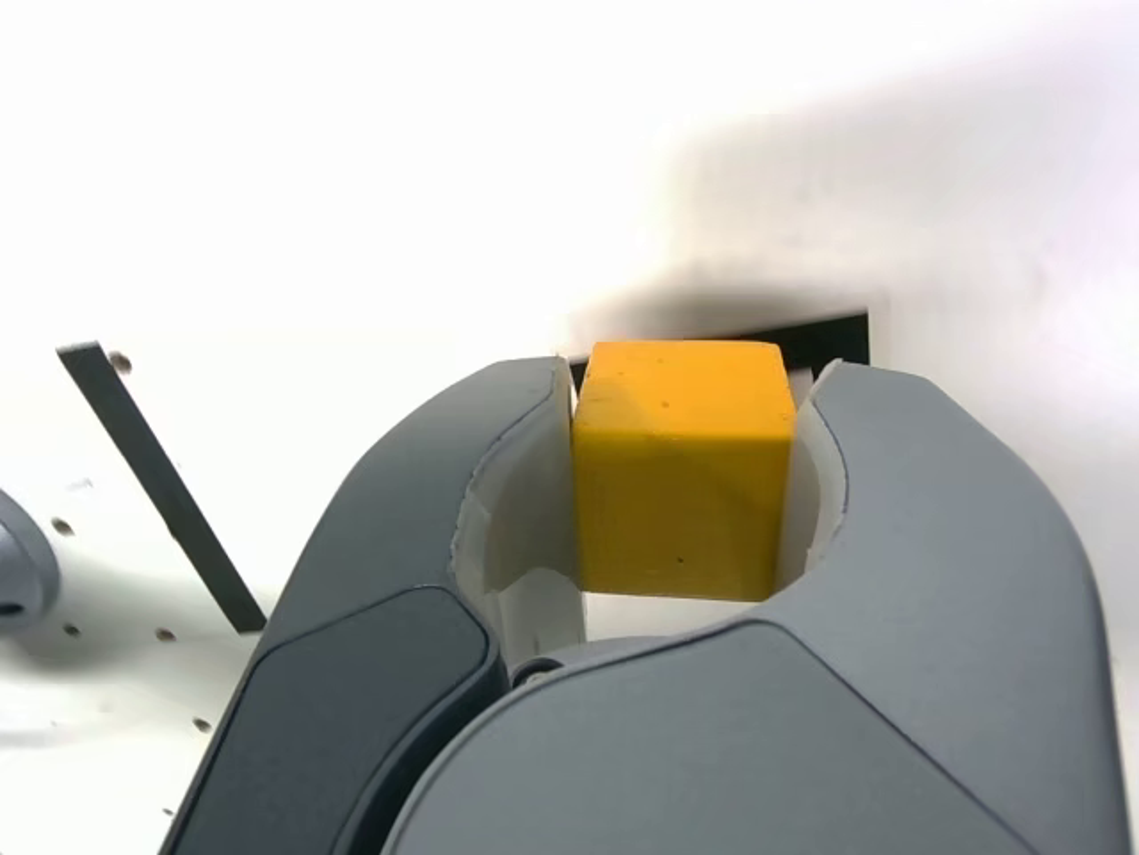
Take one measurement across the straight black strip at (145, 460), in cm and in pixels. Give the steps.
True size ~ 14.7 cm
Edges: (75, 345), (250, 630)
Size in pixels = sqrt((250 - 75)**2 + (630 - 345)**2) = 334 px
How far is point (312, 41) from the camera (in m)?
0.198
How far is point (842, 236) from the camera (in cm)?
20.8
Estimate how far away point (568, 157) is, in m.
0.206
